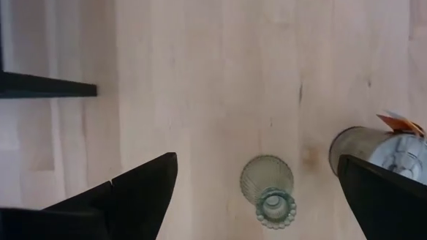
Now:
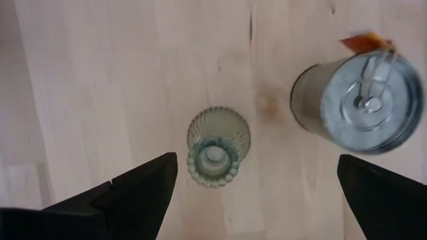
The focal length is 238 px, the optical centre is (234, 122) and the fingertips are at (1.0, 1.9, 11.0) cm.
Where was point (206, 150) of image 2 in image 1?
[268, 198]
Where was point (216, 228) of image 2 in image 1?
out of view
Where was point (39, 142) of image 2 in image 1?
[118, 170]
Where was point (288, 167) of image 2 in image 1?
[323, 212]
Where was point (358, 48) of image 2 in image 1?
[393, 124]
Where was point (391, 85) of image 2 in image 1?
[420, 160]
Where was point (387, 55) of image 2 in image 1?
[419, 138]
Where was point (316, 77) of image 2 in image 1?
[358, 145]
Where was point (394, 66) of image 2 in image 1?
[424, 147]
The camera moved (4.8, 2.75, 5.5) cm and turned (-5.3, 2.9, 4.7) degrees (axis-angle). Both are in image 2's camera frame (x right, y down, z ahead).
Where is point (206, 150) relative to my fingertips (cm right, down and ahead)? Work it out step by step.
Same point in image 1: (268, 198)
Lens distortion: small
Corrected for the turn = (268, 198) rotated by (5.3, -2.9, -4.7) degrees = (260, 172)
Disparity in x = 260 - 206 = 54 px
Pixels from centre = 260 - 234 = 26 px
Depth = (focal length * move right - pixels from centre * move ahead) / disparity = (238 * 4.8 - 26 * 5.5) / 54 = (1142.4 - 143) / 54 = 999.4 / 54 = 18.5 cm
Right of the camera = (x - centre x) * depth / focal length = (206 - 234) * 18.5 / 238 = -2.2 cm
Down from the camera = (y - centre y) * depth / focal length = (150 - 122) * 18.5 / 238 = 2.2 cm
Offset = (right, down, depth) - fingertips = (-2.2, 2.2, 18.5) - (1.0, 1.9, 11.0) = (-3.2, 0.3, 7.5) cm
Between the fingers? no
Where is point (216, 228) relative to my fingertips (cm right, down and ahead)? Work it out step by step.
Same point in image 1: out of view, so can't triangulate
Depth: about 27.3 cm
Right of the camera = (x - centre x) * depth / focal length = (216 - 234) * 27.3 / 238 = -2.1 cm
Down from the camera = (y - centre y) * depth / focal length = (228 - 122) * 27.3 / 238 = 12.2 cm
Offset = (right, down, depth) - fingertips = (-2.1, 12.2, 27.3) - (1.0, 1.9, 11.0) = (-3.1, 10.3, 16.3) cm
Between the fingers? no
